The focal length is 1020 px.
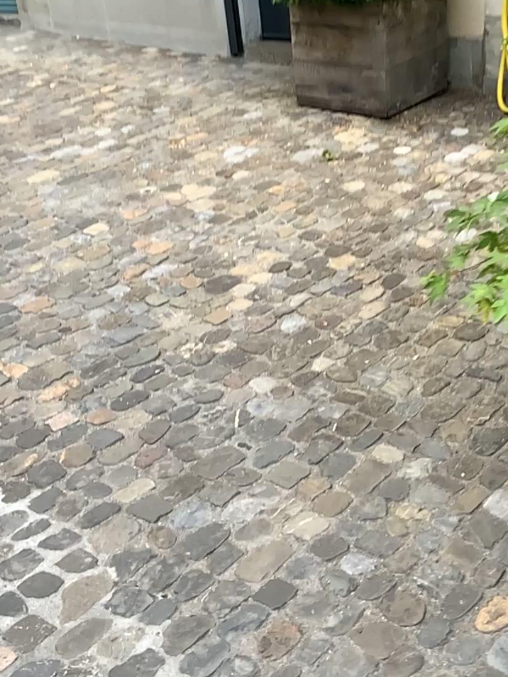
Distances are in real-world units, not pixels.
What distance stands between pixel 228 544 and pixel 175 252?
5.54ft

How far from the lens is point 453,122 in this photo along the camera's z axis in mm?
4838

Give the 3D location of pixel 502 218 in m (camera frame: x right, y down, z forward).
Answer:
(0.30, -0.14, 1.21)

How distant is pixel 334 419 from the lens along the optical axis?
2.69m

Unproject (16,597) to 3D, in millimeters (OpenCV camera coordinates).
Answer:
(-503, 551, 2208)

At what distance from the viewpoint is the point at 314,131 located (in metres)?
4.91

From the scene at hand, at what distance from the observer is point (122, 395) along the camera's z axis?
2.91 m

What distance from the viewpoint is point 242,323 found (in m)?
3.23

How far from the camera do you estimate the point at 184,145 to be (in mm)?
4861

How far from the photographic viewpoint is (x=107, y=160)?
15.6 ft

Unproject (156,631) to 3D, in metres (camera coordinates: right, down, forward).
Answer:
(-0.20, 0.59, 2.09)

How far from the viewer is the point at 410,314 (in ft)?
10.4

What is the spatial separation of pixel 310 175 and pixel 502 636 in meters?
2.75

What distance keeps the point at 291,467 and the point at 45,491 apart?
604mm

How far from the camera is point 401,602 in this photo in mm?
2083
